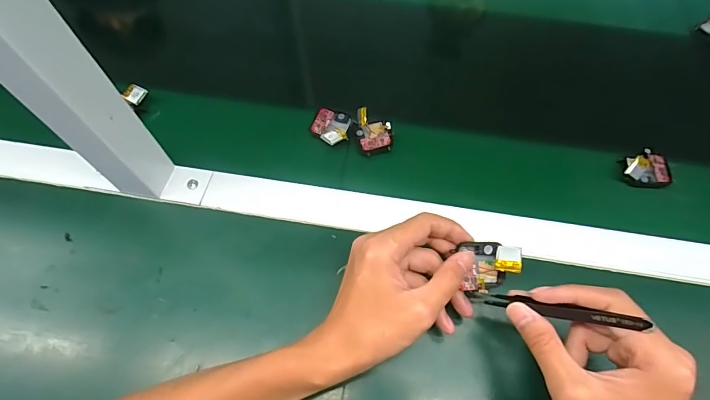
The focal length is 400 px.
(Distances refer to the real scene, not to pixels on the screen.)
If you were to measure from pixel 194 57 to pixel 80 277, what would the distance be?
126.4 cm

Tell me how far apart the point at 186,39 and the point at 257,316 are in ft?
4.426

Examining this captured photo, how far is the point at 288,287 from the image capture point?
0.355 m

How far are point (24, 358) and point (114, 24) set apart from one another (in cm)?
135.2

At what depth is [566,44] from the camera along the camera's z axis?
599 millimetres

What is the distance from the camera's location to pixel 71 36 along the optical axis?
269mm

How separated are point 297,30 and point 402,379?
664 mm

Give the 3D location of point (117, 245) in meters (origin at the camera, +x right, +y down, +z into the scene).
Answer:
(-0.217, 0.041, 0.373)

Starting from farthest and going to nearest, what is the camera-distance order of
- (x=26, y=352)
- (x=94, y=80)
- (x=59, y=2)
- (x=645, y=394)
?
(x=59, y=2) → (x=26, y=352) → (x=94, y=80) → (x=645, y=394)

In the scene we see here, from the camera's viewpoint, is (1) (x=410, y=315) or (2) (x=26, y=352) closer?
(1) (x=410, y=315)

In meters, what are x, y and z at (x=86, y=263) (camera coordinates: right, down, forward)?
(-0.240, 0.057, 0.367)

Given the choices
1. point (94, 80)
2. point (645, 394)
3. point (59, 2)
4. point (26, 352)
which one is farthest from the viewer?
point (59, 2)

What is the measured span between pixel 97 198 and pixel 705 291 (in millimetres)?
572

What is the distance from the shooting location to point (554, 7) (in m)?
0.604

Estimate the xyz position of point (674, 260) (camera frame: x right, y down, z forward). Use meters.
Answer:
(0.331, 0.062, 0.398)

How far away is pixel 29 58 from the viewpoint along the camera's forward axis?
0.245m

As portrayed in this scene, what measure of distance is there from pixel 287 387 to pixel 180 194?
0.715 ft

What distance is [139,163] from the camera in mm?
357

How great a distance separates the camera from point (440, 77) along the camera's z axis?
124.9cm

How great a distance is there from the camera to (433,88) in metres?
1.272

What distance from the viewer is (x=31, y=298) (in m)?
0.350

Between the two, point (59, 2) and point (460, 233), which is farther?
point (59, 2)

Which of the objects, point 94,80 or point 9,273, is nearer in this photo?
point 94,80
